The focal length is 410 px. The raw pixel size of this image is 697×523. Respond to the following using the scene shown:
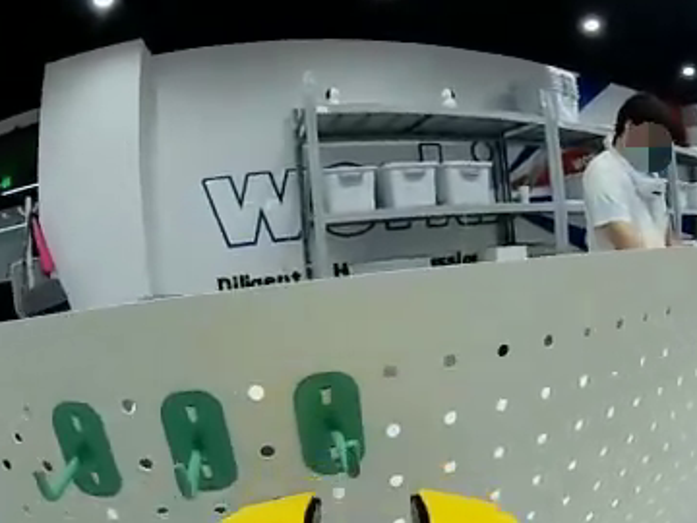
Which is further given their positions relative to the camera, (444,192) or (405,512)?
(444,192)

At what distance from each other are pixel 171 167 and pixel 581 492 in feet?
8.663

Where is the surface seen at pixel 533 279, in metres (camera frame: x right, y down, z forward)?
(0.080, 0.007, 0.165)

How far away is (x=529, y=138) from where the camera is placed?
279.6 cm

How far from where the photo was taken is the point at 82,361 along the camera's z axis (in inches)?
5.07

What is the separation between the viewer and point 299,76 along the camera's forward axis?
100.60 inches

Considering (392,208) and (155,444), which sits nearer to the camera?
(155,444)

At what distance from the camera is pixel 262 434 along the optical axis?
0.473ft

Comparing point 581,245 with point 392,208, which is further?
point 581,245

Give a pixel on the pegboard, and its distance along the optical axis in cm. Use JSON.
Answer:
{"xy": [599, 392], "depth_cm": 17.9}

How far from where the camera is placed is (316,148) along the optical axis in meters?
1.917

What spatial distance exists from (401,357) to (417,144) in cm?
276.3

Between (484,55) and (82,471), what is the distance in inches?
135.63

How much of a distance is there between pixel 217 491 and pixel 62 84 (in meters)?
2.808

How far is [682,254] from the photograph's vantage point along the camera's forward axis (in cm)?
19.0

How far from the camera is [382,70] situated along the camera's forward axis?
2.682 m

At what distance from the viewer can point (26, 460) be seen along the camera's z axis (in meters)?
0.122

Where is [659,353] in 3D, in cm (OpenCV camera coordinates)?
(18.7, 5.0, 18.9)
